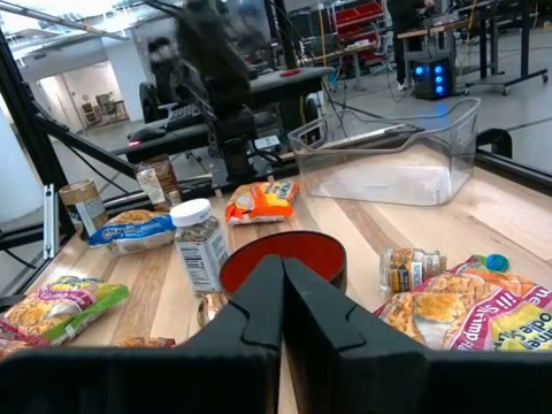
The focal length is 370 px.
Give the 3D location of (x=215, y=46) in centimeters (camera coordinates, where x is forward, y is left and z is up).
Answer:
(53.7, 8.8, 23.2)

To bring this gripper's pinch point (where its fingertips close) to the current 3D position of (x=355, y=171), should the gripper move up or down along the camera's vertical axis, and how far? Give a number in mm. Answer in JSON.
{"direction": "up", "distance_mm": 72}

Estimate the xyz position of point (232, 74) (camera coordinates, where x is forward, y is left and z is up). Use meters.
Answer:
(0.610, 0.072, 0.218)

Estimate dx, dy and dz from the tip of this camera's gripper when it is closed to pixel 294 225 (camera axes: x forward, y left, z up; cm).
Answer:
(44.2, -2.4, -0.9)

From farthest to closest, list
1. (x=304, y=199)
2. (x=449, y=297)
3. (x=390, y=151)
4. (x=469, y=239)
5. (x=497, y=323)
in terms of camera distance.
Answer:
(x=304, y=199) > (x=390, y=151) > (x=469, y=239) > (x=449, y=297) > (x=497, y=323)

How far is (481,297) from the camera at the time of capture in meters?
0.28

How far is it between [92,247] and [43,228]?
198 mm

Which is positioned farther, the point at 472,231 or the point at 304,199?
the point at 304,199

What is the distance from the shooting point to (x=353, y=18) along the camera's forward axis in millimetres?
4975

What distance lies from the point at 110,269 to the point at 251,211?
0.23 m

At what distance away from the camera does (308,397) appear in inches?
3.01

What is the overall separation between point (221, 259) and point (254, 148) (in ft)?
1.33

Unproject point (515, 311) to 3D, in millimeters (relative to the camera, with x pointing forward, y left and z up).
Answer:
(265, -162, -71)

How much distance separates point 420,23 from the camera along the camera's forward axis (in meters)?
4.79

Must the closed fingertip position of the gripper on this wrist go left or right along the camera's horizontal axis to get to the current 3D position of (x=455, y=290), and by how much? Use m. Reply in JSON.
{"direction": "right", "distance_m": 0.134}

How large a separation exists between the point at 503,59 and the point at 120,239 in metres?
5.78

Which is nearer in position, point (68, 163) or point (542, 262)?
point (542, 262)

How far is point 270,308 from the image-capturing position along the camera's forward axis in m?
0.07

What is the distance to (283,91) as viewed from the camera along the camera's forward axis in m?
1.23

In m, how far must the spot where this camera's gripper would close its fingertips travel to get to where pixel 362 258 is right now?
0.34

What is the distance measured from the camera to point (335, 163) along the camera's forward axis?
595 millimetres

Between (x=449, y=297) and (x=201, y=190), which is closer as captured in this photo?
(x=449, y=297)

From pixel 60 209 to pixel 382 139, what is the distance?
0.62 meters

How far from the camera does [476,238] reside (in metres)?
0.43

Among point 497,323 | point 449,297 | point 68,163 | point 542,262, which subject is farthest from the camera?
point 68,163

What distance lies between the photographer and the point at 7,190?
3.46 meters

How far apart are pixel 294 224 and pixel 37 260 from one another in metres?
0.47
